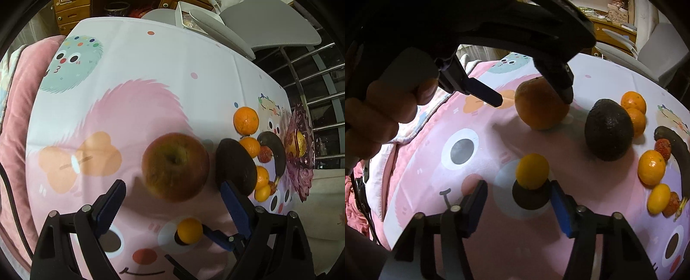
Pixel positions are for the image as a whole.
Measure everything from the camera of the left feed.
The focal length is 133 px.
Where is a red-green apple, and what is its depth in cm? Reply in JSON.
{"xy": [175, 166], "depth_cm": 10.1}
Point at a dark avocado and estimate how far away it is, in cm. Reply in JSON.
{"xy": [236, 163], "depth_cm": 13.6}
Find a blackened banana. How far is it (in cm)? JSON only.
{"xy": [275, 150], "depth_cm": 22.6}
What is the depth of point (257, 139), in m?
0.21
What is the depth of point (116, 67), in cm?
14.3
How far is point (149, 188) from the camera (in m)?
0.10
